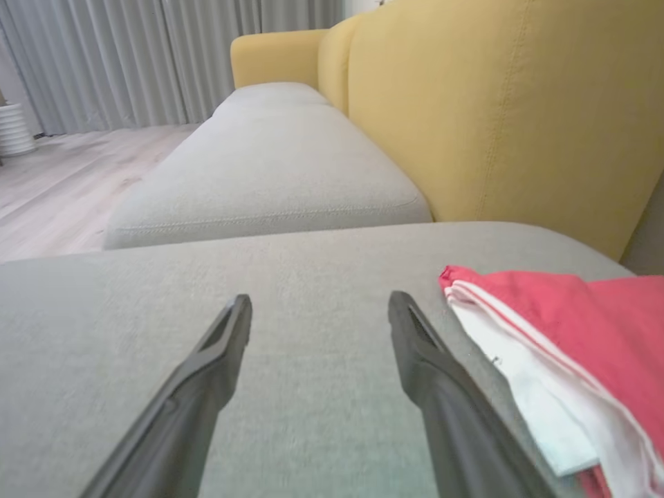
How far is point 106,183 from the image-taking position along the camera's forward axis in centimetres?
179.8

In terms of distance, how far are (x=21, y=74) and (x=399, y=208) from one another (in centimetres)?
409.3

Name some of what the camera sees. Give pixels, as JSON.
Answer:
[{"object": "garment", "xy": [633, 346]}]

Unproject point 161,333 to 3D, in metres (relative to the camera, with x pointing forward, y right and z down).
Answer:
(0.228, -0.119, 0.059)

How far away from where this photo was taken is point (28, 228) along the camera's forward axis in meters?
1.331

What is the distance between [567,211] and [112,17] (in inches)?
150.04

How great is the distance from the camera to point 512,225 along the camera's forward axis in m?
0.425

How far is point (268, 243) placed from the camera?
37.0 centimetres

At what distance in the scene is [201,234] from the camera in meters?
0.523

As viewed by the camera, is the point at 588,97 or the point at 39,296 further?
the point at 588,97

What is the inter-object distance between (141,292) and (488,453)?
28.5cm

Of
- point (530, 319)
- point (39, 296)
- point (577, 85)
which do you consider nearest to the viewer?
point (530, 319)

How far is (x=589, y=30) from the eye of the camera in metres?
0.407

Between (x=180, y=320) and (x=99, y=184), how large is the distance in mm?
1982

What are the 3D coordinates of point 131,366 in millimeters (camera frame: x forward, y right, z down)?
(202, -126, 74)

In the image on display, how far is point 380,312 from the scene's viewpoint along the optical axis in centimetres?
25.1

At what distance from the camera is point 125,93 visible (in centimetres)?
318.9

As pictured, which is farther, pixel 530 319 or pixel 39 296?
pixel 39 296
